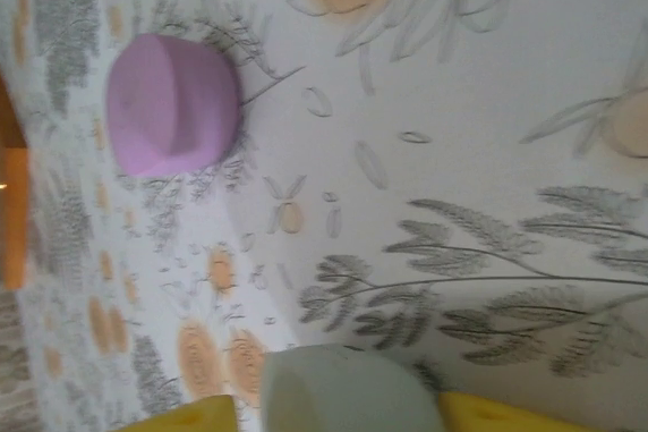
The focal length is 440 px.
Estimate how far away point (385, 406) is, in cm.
8.3
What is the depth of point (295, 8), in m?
0.12
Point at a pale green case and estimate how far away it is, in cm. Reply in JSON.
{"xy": [351, 407], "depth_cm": 8.2}
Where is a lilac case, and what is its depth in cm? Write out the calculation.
Location: (171, 101)
Endpoints: (174, 36), (174, 174)
Size in pixels = 174 - 36 = 138 px
Physical size ≈ 4.1 cm
Distance from the camera = focal length * physical size / size in pixels = 440 * 4.1 / 138 = 13.1 cm
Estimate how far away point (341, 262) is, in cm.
11.8
